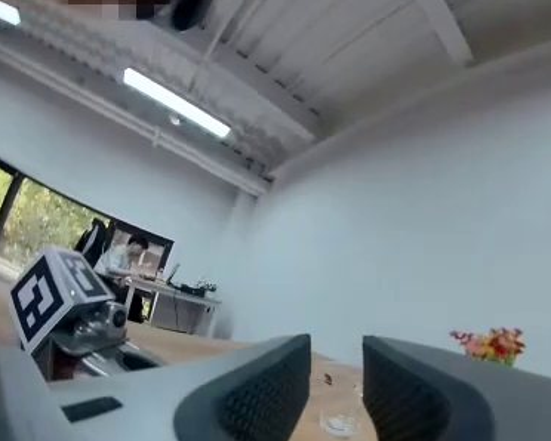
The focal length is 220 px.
Prompt: Give me the depth of the point at (299, 352). Measure in millimetres.
Response: 94

Prompt: Give me the depth of the point at (182, 261). Measure in millimetres.
Response: 3171

Prompt: Give me the depth of the point at (255, 329). Measure in millimetres.
Response: 2139

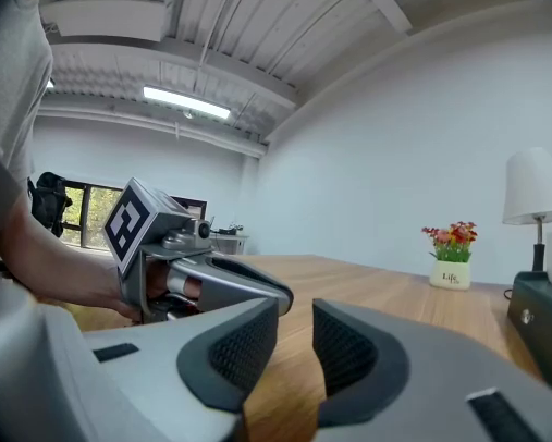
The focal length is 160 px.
Prompt: Give me the depth of the point at (237, 295). Measure in millimetres.
Response: 126

Prompt: Give me the depth of the point at (314, 149). Measure in millimetres.
Response: 1823

Prompt: Give me the depth of the point at (427, 211). Measure in millimetres.
Response: 807

